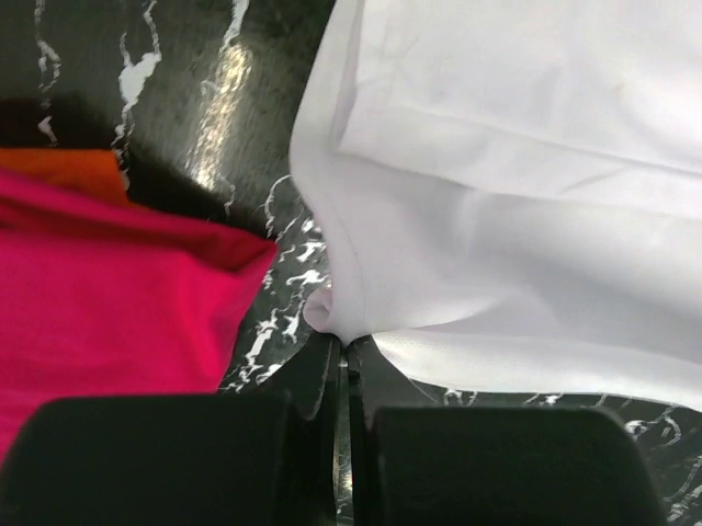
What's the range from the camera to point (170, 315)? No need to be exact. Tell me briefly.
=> Approximately 0.22m.
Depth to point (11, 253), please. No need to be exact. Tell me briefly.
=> Depth: 0.17m.
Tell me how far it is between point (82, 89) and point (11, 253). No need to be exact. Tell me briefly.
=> It comes to 0.08m.
